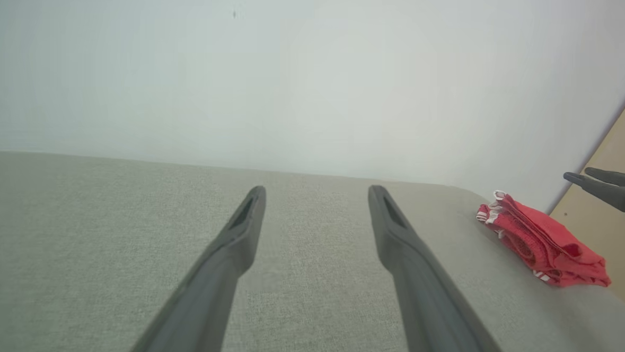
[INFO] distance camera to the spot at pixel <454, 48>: 67cm
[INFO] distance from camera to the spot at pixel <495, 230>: 46cm
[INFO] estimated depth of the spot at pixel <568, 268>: 35cm
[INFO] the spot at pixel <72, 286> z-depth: 20cm
